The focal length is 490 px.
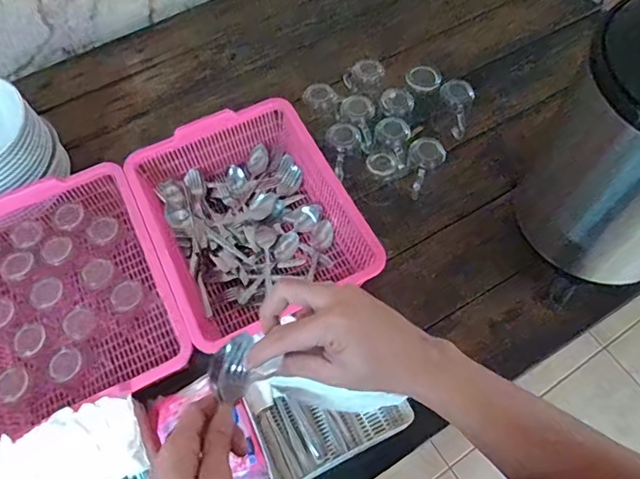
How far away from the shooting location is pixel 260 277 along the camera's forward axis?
825 mm

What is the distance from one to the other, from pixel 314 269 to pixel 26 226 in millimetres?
468

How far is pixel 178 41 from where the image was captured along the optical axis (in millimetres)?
1147

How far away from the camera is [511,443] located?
0.394 metres

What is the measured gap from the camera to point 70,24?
1.101 meters

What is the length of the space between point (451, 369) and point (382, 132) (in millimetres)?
571

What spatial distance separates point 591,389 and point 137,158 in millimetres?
1342

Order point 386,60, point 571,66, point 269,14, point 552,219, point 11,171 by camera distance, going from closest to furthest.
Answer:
point 552,219 < point 11,171 < point 571,66 < point 386,60 < point 269,14

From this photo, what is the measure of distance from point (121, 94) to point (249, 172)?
15.80 inches

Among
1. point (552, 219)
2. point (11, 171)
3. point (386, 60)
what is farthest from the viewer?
point (386, 60)

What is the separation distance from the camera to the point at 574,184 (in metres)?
0.647

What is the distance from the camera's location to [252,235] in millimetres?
857

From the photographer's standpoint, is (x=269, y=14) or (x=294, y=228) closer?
(x=294, y=228)

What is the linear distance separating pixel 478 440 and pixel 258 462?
395 millimetres

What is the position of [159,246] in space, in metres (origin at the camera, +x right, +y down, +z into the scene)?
(-0.249, 0.010, 0.768)

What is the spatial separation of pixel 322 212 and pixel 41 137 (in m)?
0.501

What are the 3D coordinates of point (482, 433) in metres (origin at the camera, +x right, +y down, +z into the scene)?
(0.130, 0.156, 0.396)

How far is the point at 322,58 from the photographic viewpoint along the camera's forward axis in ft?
3.593

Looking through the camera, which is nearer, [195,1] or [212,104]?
[212,104]

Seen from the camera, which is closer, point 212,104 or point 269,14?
point 212,104

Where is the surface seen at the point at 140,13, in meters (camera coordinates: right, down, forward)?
(-0.424, -0.535, 1.166)

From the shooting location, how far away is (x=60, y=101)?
3.555 ft

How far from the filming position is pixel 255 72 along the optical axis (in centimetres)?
112.0
